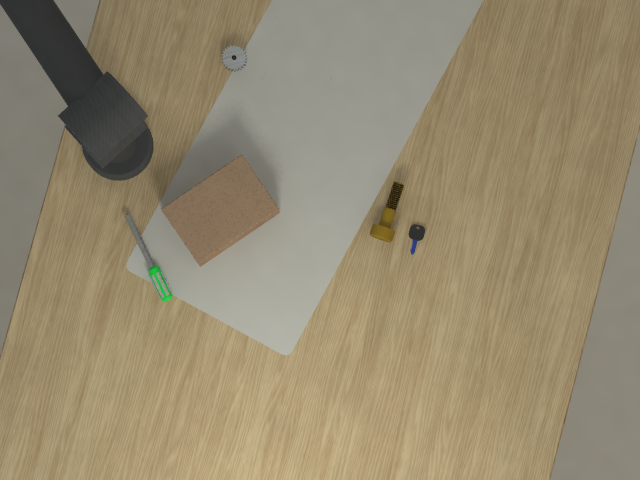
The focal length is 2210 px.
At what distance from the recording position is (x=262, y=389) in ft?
9.214

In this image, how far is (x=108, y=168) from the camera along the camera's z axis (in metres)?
2.798

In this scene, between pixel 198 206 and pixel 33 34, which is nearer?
pixel 33 34

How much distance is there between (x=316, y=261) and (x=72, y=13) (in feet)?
3.292

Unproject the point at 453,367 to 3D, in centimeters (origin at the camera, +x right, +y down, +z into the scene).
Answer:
(17.0, 16.2, 281.2)

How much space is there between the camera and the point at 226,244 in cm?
277.2

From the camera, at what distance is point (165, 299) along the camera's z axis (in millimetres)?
2804

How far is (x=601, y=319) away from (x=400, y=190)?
89.0 cm

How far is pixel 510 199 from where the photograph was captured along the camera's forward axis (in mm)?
2832

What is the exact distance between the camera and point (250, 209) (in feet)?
9.106

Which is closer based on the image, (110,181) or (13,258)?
(110,181)

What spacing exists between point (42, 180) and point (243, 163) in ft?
3.004

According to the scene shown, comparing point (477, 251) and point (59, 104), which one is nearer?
point (477, 251)

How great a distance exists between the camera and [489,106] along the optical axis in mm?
2842

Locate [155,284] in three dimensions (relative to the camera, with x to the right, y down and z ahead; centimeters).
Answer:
(-20.9, 5.7, 280.5)

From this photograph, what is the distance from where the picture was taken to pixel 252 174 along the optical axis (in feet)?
9.119

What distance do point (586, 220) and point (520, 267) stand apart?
0.104 m
